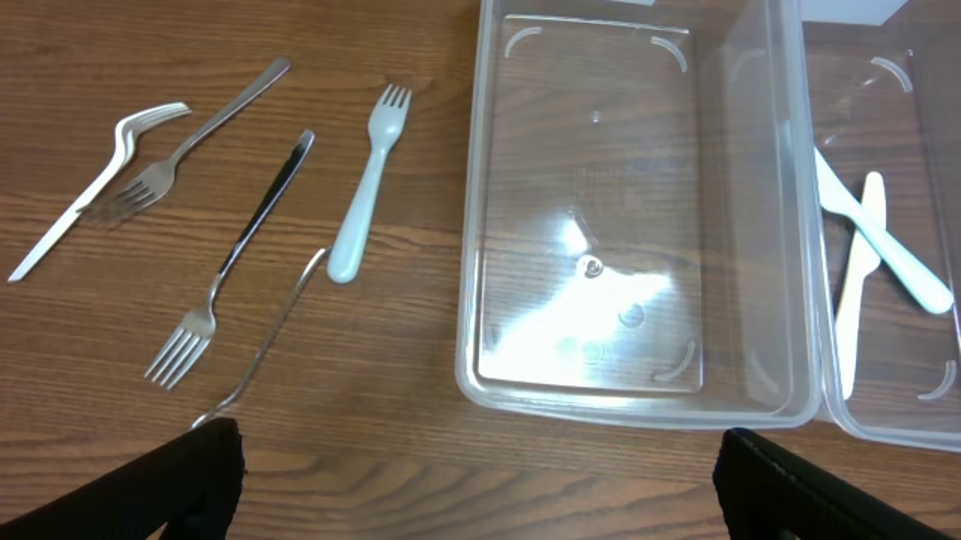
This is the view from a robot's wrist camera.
Prompt: To crop this photo so the white plastic utensil at (862, 260) is cut out but the pale utensil at (141, 120) stays in, which side should be trimmed: right or left?
Response: Right.

Prompt: Which side, left or right, should the arm veer to avoid clipping the white plastic utensil at (862, 260)?
Response: Left.

